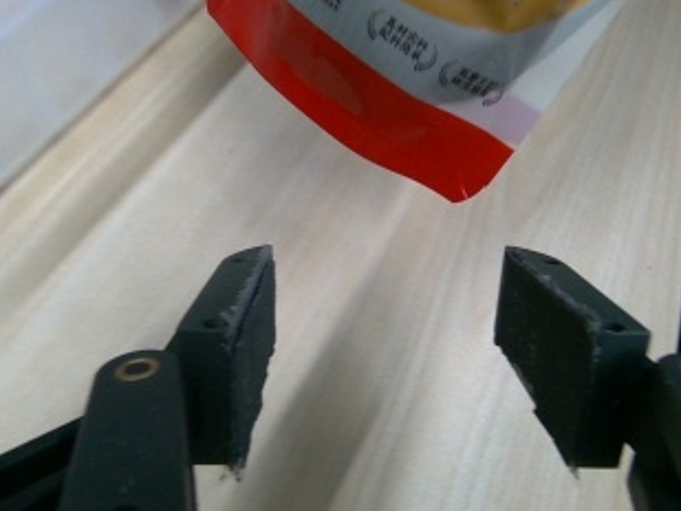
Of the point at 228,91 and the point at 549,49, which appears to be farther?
the point at 228,91

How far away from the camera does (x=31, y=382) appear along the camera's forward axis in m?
0.131

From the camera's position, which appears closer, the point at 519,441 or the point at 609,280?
the point at 519,441

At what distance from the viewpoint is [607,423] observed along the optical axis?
72mm

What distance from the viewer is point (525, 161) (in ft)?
0.623

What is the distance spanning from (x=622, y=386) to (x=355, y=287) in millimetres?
95

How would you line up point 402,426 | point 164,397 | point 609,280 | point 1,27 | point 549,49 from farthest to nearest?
point 609,280 > point 402,426 > point 1,27 > point 549,49 > point 164,397

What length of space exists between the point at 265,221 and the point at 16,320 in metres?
0.078

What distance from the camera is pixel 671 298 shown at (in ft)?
0.571

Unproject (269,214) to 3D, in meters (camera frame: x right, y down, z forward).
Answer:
(-0.024, -0.014, 0.163)

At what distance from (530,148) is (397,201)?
6.4cm

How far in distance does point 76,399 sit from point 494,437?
12.1 cm

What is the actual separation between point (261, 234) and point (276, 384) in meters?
0.049

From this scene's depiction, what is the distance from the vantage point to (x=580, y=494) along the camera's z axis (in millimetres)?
141

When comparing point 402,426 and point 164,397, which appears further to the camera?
point 402,426

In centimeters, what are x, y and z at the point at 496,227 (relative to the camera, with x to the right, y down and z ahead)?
(5.8, -1.0, 17.5)

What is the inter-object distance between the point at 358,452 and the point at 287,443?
0.020 meters

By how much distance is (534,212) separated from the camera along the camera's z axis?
0.181m

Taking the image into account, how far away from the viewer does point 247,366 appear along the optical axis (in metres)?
0.079

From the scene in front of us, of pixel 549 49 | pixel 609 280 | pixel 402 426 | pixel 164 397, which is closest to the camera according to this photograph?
pixel 164 397

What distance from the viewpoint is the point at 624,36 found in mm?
232

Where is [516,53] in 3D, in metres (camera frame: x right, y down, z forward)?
(0.032, -0.037, 0.086)

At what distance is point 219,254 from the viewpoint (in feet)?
0.505
